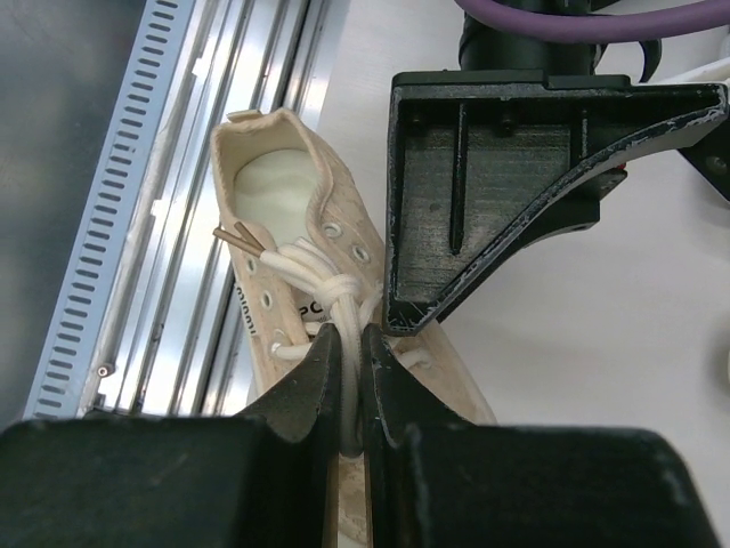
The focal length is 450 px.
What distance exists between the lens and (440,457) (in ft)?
0.11

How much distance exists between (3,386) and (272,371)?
0.32 metres

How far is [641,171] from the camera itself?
411mm

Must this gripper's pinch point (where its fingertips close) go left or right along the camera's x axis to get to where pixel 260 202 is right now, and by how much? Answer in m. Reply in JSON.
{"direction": "left", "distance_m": 0.044}

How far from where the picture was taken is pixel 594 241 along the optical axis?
1.320 feet

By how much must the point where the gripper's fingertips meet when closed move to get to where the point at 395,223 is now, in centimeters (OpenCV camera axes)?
(1.4, -3.9, 0.7)

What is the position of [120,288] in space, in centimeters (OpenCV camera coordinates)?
(-20.2, 0.9, 36.6)

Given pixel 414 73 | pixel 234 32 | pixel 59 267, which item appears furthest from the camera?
pixel 234 32

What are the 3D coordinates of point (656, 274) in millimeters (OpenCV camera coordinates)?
(267, -3, 405)

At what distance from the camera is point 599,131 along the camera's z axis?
0.14m

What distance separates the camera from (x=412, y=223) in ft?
0.52

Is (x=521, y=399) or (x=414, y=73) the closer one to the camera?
(x=414, y=73)

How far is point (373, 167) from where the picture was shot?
1.289 feet

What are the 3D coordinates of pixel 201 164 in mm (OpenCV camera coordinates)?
(-140, -97, 382)

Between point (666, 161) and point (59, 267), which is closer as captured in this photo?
point (59, 267)

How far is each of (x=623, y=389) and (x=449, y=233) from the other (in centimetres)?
33.4

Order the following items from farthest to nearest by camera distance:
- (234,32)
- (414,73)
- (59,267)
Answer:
(234,32) → (59,267) → (414,73)

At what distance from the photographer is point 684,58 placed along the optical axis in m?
0.42

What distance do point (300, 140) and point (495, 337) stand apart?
0.26 metres

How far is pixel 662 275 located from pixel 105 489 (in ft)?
1.55

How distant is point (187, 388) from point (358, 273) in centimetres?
26.7

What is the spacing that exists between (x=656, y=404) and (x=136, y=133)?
0.52 metres

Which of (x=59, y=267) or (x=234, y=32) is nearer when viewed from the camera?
(x=59, y=267)

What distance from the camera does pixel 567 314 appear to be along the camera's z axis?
396mm

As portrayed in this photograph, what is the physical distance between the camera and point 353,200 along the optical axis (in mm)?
194

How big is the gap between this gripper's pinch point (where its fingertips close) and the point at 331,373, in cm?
4.7

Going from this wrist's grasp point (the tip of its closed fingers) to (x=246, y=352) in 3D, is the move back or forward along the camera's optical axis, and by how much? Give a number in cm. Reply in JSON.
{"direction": "forward", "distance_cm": 22.8}
